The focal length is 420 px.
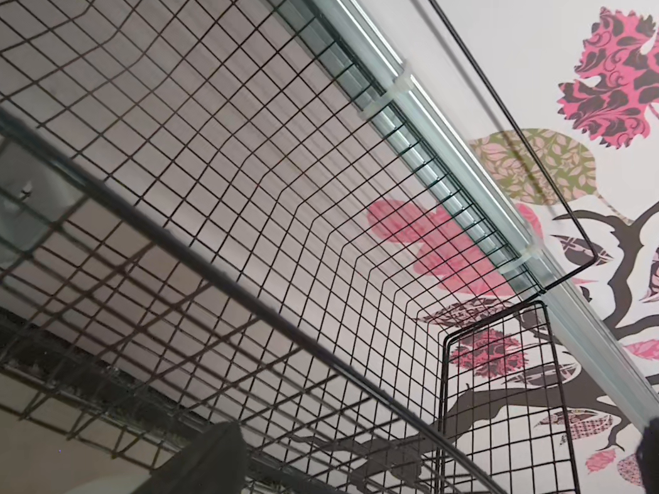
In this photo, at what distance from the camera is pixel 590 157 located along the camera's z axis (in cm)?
24.0

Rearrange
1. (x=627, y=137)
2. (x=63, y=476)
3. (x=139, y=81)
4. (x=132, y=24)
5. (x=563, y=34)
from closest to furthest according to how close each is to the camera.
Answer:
1. (x=563, y=34)
2. (x=627, y=137)
3. (x=132, y=24)
4. (x=139, y=81)
5. (x=63, y=476)

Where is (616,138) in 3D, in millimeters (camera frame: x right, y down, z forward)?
(181, -64, 226)

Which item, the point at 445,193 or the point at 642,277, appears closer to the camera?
the point at 445,193

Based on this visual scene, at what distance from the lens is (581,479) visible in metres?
0.572

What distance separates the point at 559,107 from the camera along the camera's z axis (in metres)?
0.224

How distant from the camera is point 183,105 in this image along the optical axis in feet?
0.970

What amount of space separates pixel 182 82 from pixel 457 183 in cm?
17.9

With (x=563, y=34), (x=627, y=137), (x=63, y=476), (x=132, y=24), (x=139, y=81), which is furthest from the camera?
(x=63, y=476)

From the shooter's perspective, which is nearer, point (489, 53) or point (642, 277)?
point (489, 53)

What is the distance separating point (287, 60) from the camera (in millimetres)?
249

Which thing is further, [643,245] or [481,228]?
[643,245]

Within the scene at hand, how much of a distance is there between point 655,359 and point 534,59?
1.070ft

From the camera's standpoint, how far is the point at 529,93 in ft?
0.737

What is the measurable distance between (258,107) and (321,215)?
8.7cm

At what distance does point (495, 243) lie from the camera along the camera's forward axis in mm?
257

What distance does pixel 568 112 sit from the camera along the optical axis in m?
0.225

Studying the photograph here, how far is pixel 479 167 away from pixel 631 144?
101 millimetres

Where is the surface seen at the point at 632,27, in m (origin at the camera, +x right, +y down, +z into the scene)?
(0.160, -0.110, 0.184)

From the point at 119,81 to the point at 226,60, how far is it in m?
0.081

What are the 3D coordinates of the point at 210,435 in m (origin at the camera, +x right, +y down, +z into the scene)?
(-0.022, 0.035, 0.098)

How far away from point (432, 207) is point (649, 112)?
15.5cm

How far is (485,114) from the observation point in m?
0.242
